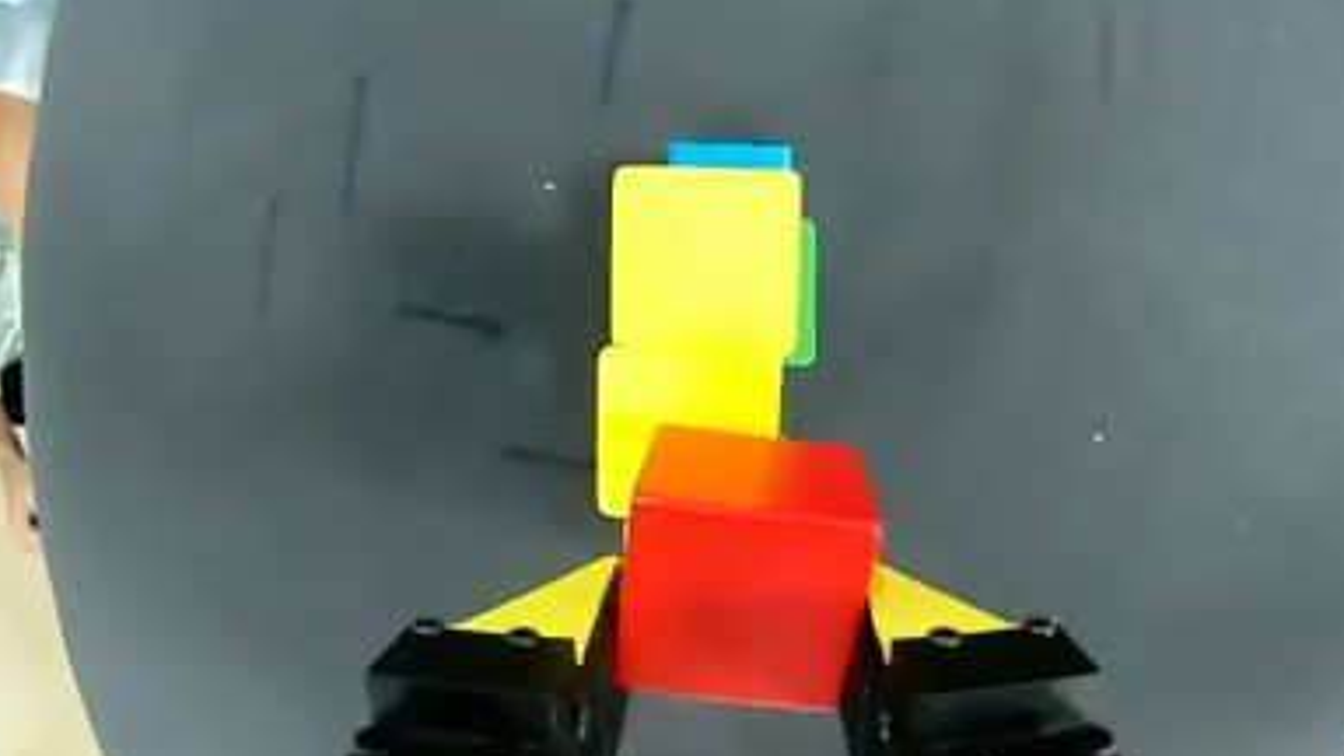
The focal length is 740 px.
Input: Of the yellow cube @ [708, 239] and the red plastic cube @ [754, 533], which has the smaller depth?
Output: The red plastic cube is nearer.
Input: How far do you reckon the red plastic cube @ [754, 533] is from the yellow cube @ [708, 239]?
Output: Around 5.0 cm, point to point.
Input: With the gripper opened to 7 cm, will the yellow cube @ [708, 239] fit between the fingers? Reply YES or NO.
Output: YES
